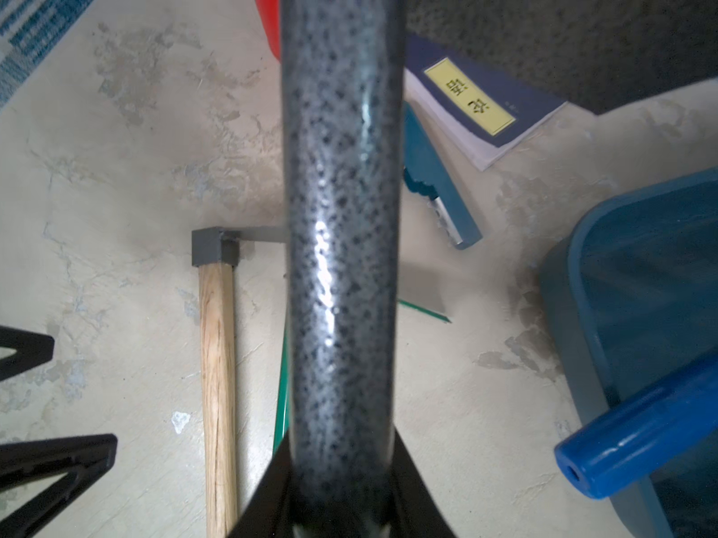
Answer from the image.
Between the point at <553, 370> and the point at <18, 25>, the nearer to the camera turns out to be the point at <553, 370>.
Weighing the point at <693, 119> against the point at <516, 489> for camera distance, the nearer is the point at <516, 489>.
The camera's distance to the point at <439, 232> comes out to 296 mm.
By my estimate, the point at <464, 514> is 255 mm from the camera.
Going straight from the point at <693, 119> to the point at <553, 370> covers 265 mm.
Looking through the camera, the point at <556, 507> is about 256 mm away.
